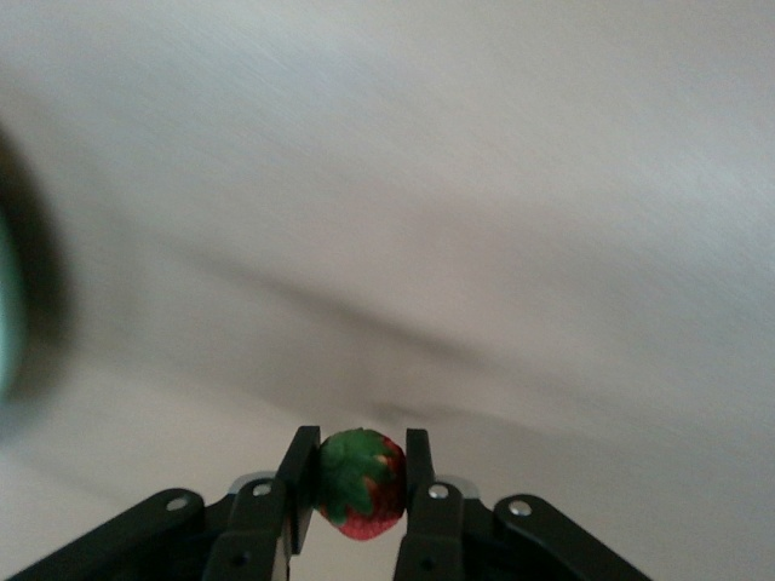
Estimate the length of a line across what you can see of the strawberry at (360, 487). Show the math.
Real size ≈ 3.2 cm
Endpoints: (348, 537), (374, 430)
Size in the image = √((374 - 348)² + (537 - 430)²) = 110 px
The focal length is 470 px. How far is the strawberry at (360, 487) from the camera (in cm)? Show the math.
Depth = focal length × real size / size in the image = 470 × 3.2 / 110 = 13.7 cm
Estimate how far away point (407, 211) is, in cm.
16.6
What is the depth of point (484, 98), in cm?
15.1
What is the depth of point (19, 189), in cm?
19.6
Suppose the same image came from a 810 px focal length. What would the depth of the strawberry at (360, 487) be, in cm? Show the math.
Depth = focal length × real size / size in the image = 810 × 3.2 / 110 = 23.6 cm
